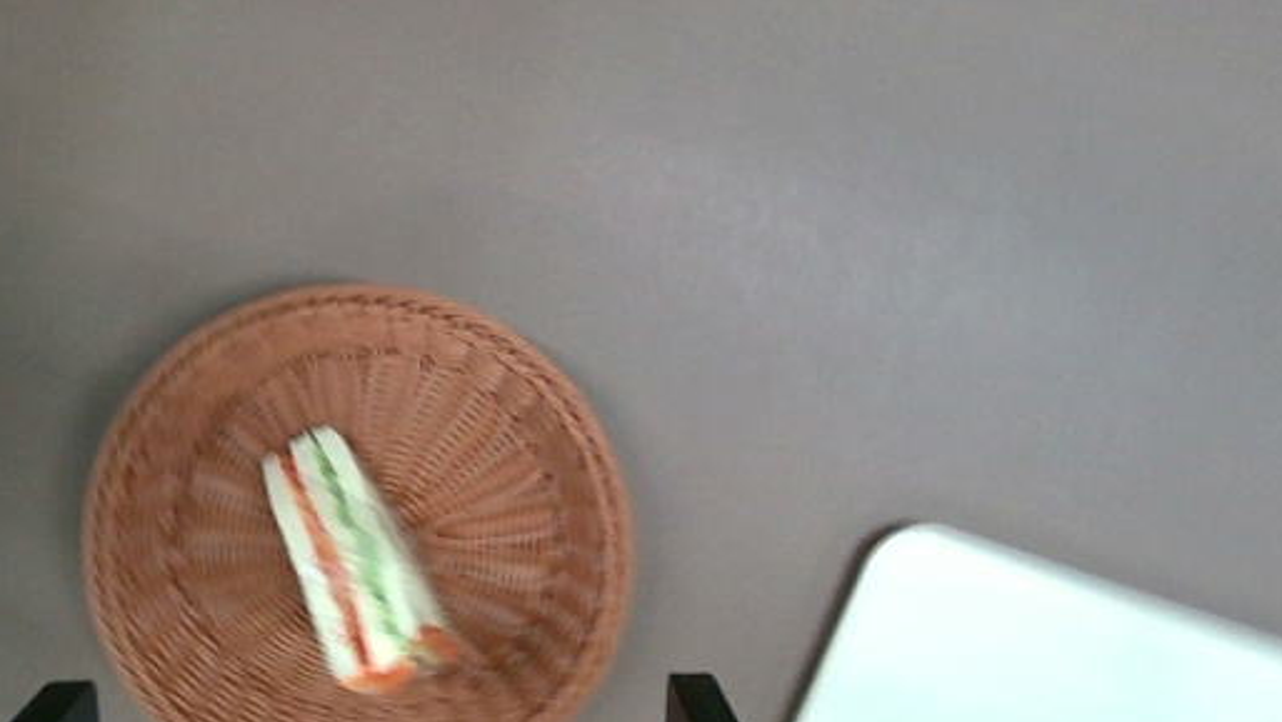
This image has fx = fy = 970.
the sandwich width (real)	2.2 inches
distance from camera to the basket	21.9 inches
the sandwich z-depth	18.8 inches
